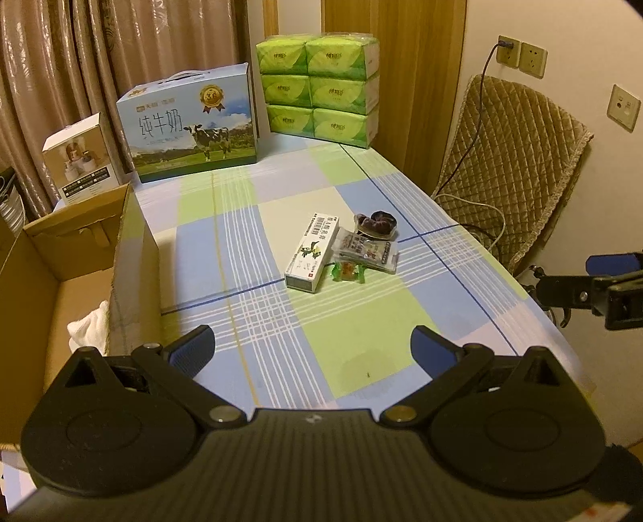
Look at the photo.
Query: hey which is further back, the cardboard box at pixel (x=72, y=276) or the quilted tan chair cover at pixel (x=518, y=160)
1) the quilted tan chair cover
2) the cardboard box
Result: 1)
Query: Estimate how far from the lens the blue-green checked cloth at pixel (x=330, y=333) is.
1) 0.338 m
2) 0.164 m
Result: 1)
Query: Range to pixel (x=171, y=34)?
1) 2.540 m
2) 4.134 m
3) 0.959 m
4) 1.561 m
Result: 3)
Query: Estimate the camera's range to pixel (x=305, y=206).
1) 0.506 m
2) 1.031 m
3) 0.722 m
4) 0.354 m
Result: 1)
